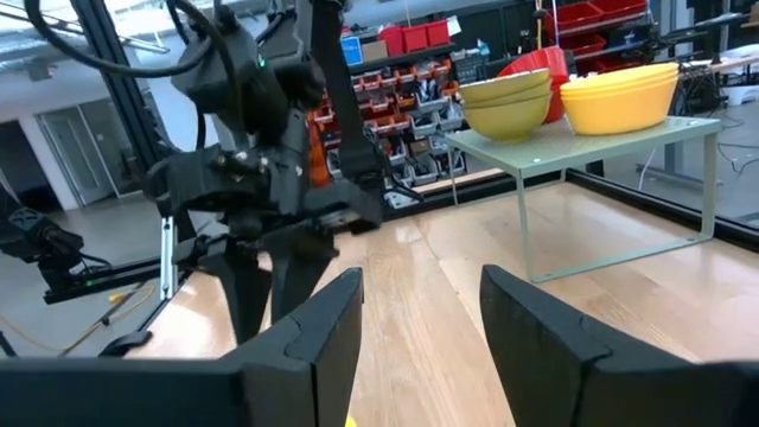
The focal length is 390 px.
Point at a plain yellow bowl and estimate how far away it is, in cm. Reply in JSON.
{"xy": [506, 122], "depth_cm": 47.9}
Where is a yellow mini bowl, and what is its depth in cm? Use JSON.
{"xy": [541, 89], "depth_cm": 46.0}
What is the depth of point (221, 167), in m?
0.254
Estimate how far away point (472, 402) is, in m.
0.300
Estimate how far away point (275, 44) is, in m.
0.397
